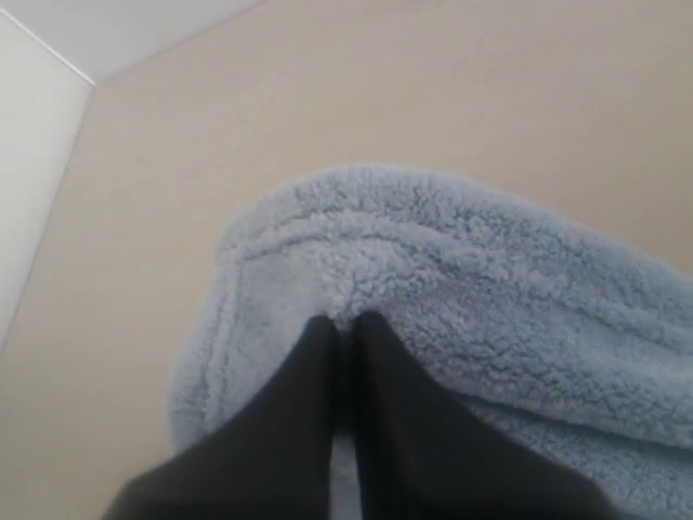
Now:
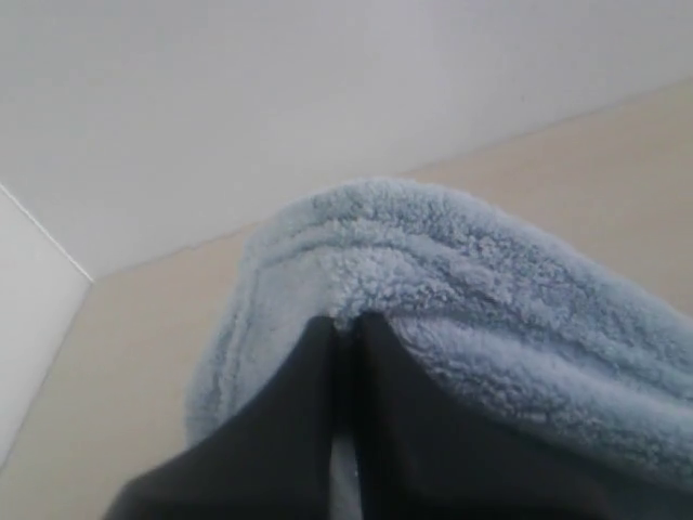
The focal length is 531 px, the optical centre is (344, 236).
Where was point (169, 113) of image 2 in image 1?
out of view
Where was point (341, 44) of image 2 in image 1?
out of view
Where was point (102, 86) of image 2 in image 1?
out of view
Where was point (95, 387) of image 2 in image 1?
[101, 209]
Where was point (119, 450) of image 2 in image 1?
[123, 277]
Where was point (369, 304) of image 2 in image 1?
moved
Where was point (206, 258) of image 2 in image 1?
[211, 58]
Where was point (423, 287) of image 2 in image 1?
moved
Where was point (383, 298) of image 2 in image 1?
moved
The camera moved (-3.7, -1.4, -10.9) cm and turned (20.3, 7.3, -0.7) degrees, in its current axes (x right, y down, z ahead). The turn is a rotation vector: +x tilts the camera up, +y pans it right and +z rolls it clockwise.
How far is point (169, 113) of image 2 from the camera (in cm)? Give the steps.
Same point in image 1: out of view, so can't triangulate
Depth ≈ 60.8 cm
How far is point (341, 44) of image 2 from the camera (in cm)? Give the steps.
Same point in image 1: out of view, so can't triangulate
Depth ≈ 56.2 cm
